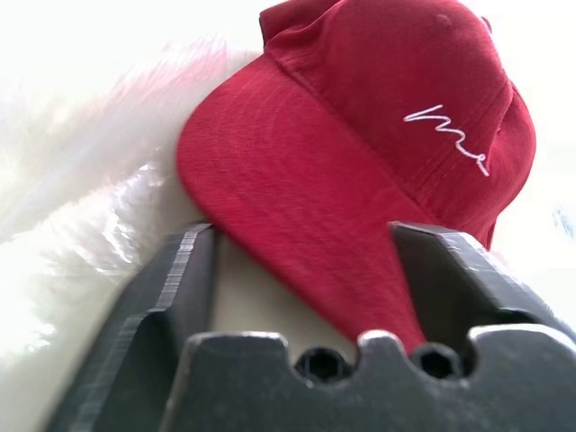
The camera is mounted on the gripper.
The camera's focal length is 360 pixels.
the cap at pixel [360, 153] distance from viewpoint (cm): 14
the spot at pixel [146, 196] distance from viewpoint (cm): 11
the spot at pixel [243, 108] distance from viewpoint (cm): 13
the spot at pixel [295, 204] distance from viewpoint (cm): 11
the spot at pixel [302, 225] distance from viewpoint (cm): 11
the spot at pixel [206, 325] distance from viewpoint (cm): 8
